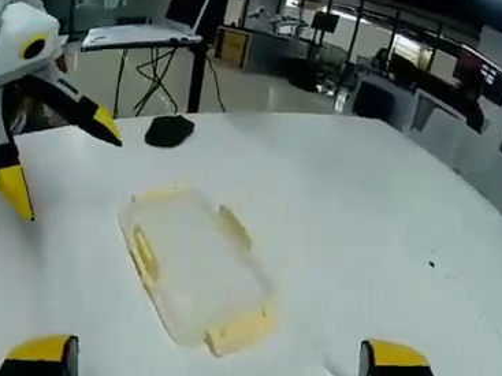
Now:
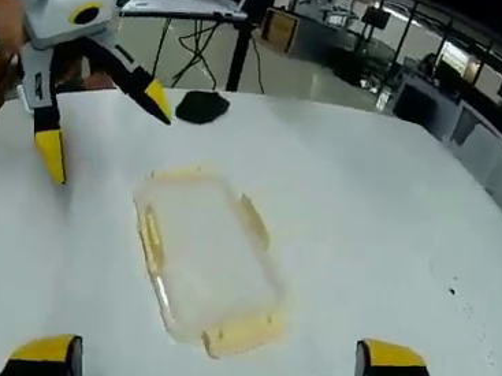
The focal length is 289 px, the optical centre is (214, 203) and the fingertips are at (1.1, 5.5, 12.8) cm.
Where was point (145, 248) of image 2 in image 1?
[137, 264]
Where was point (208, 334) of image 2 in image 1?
[210, 333]
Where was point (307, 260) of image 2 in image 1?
[289, 257]
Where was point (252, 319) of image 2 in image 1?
[248, 315]
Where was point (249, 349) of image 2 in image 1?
[250, 343]
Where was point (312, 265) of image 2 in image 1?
[295, 261]
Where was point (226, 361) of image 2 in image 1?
[230, 357]
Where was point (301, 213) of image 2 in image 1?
[278, 216]
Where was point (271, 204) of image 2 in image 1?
[249, 211]
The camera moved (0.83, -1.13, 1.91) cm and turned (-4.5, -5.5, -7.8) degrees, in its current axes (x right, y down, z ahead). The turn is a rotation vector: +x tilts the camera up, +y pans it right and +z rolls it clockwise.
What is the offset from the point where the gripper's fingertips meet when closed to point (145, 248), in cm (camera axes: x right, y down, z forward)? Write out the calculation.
Same point in image 1: (137, 264)
Lens distortion: too large to triangulate
Depth by eye: about 24.4 cm
Right of the camera: about -6.0 cm
Down from the camera: about 3.9 cm
Offset = (right, down, depth) - fingertips = (-6.0, 3.9, 24.4) - (1.1, 5.5, 12.8) = (-7.1, -1.6, 11.6) cm
Between the fingers? no
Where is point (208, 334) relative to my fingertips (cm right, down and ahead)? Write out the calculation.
Same point in image 1: (210, 333)
Lens distortion: small
Without the rotation = (210, 333) rotated by (4.5, 5.5, 7.8) degrees = (222, 307)
Disparity in y = 307 - 334 = -27 px
Pixels from centre = 307 - 203 = 104 px
Depth = (focal length * move down - pixels from centre * move ahead) / disparity = (289 * (-1.13) - 104 * 1.91) / (-27) = (-326.57 - 198.64) / (-27) = -525.21 / (-27) = 19.5 cm
Right of the camera: about -0.4 cm
Down from the camera: about 9.5 cm
Offset = (right, down, depth) - fingertips = (-0.4, 9.5, 19.5) - (1.1, 5.5, 12.8) = (-1.5, 4.0, 6.7) cm
Between the fingers? no
